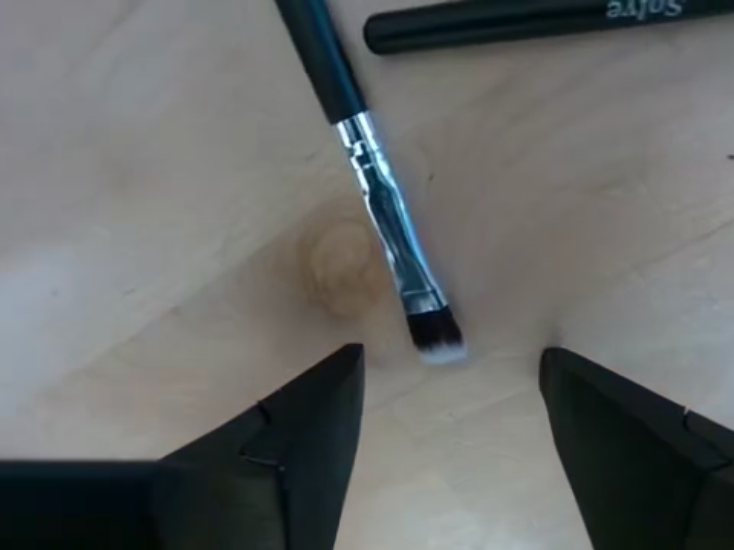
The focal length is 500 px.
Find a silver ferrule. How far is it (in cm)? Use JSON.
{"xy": [422, 297], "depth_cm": 10.0}
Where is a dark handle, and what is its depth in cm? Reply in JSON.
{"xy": [314, 25], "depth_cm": 8.3}
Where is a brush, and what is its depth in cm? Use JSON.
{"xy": [436, 333], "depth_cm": 10.3}
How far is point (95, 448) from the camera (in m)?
0.122
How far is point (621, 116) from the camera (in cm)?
8.7
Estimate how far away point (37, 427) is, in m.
0.120
